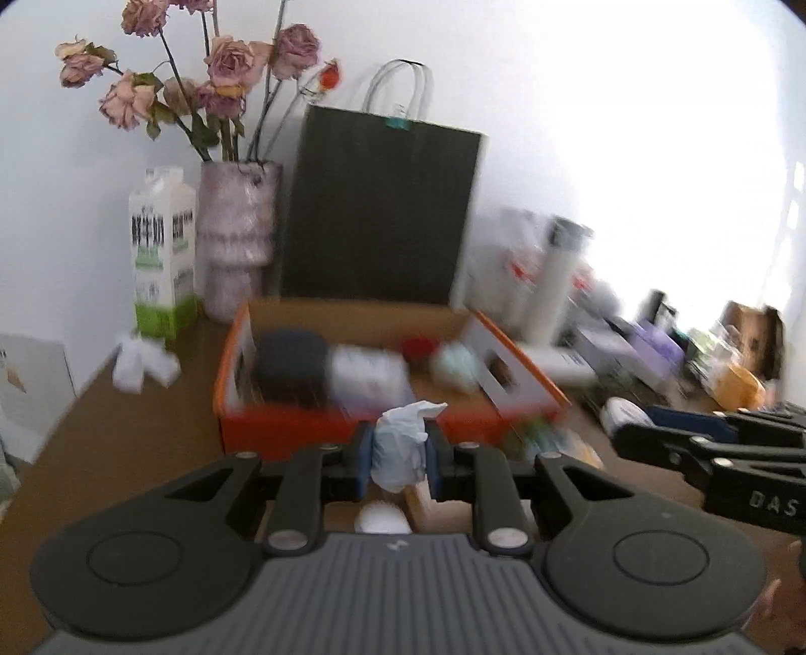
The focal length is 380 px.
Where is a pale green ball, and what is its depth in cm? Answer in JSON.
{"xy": [456, 368], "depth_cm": 44.9}
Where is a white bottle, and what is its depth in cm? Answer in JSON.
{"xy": [554, 282], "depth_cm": 54.4}
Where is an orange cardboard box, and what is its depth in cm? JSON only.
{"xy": [301, 429], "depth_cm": 28.5}
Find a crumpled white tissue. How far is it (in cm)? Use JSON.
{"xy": [403, 444], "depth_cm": 12.0}
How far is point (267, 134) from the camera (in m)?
0.474
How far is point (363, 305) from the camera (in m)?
0.497
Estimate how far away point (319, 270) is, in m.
0.521
